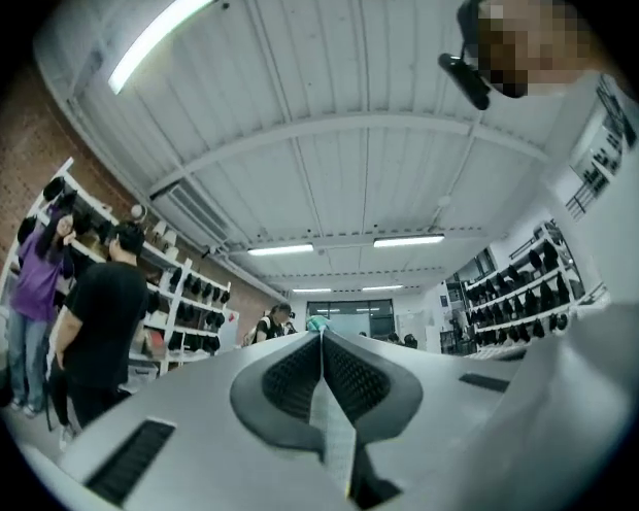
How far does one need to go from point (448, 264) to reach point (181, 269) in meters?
6.177

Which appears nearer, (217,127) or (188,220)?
(217,127)

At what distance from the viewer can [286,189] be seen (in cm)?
201.1

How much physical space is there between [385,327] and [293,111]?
237.75 inches

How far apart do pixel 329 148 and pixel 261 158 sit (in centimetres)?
79.5

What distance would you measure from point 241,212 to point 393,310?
5.537 m

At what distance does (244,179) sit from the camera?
6.064ft

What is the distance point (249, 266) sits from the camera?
4332mm

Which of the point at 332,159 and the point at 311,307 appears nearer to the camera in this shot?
the point at 332,159

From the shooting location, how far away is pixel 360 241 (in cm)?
277.7

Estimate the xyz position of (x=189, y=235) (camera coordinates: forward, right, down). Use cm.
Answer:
(239.5, -242.0, -37.6)

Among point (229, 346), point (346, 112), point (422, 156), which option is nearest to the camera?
point (346, 112)

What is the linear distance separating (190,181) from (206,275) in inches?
80.21

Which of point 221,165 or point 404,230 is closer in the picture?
point 221,165

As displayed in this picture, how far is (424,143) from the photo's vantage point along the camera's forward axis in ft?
4.271

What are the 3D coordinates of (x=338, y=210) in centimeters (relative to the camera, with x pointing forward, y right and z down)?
(235.6, 29.5, -69.7)

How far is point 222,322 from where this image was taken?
2.368m

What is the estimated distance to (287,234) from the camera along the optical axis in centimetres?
294.9

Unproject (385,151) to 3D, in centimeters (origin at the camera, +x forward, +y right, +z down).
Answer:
(147.5, 73.9, -115.7)

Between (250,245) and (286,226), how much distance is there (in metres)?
1.038

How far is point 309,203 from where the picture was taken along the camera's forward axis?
7.375 feet

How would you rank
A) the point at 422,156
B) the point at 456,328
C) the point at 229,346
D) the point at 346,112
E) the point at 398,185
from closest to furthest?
the point at 346,112
the point at 422,156
the point at 398,185
the point at 229,346
the point at 456,328

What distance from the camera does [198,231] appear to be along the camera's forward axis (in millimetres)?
2281
